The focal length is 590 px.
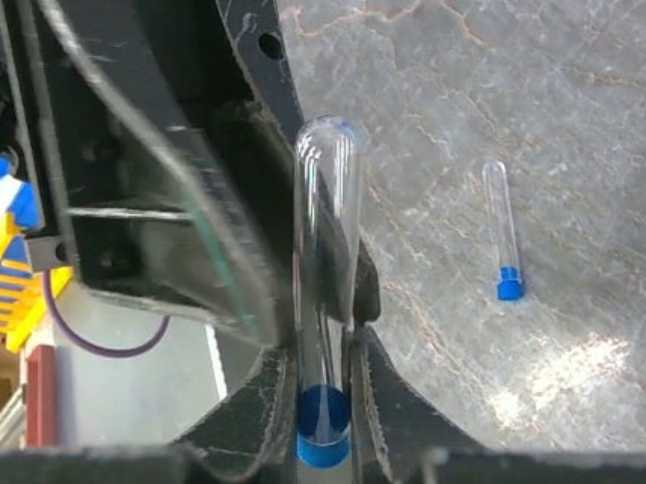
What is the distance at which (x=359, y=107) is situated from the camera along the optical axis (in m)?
0.460

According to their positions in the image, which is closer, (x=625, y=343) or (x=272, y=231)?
(x=272, y=231)

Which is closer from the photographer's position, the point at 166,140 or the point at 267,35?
the point at 166,140

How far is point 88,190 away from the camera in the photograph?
0.159 m

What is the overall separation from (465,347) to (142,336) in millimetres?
401

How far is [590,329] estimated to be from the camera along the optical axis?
0.290 meters

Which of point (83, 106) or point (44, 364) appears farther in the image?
point (44, 364)

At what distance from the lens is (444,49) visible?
1.340 ft

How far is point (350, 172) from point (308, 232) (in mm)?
13

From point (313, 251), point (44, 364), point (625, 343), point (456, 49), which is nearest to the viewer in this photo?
point (313, 251)

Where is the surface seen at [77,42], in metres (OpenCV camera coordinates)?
(-0.055, -0.045, 0.134)

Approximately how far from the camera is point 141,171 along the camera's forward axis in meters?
0.151

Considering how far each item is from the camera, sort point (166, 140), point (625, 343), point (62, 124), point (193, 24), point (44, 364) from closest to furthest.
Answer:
point (166, 140) → point (62, 124) → point (193, 24) → point (625, 343) → point (44, 364)

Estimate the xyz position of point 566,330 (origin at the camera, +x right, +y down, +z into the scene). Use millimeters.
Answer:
(125, 46, 299)

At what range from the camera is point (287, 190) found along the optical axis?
0.149 meters

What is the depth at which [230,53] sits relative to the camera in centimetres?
16.0

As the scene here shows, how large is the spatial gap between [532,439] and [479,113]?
19.8 cm

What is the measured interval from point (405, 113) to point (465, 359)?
0.181 metres

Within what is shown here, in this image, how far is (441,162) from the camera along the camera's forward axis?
1.269 ft

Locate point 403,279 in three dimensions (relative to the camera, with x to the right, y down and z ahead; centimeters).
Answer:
(5.3, 2.5, 38.6)

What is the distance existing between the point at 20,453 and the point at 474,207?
344 millimetres

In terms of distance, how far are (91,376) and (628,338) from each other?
61.3 cm

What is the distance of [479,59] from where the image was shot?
1.257ft
